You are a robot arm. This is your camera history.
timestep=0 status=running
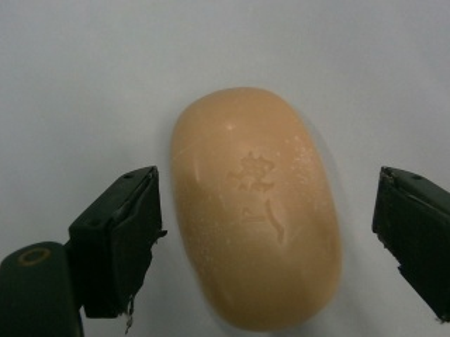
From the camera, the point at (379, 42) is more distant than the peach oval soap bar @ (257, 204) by 4 cm.
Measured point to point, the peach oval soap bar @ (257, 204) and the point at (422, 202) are 5 cm apart.
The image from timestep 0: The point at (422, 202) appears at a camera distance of 7 cm.
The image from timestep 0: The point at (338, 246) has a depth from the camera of 11 cm.
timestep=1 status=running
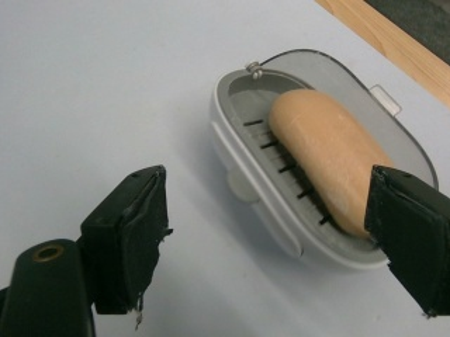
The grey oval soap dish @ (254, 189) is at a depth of 15 cm.
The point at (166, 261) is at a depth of 18 cm.
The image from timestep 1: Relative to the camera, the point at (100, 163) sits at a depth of 21 cm.
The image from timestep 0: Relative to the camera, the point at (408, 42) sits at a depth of 15 cm.
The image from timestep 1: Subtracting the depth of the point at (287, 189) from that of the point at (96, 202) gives 5 cm.
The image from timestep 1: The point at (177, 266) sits 18 cm from the camera.
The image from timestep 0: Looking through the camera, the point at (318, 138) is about 14 cm away.
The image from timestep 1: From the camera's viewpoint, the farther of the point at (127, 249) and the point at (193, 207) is the point at (193, 207).
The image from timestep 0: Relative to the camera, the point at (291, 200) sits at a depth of 11 cm.
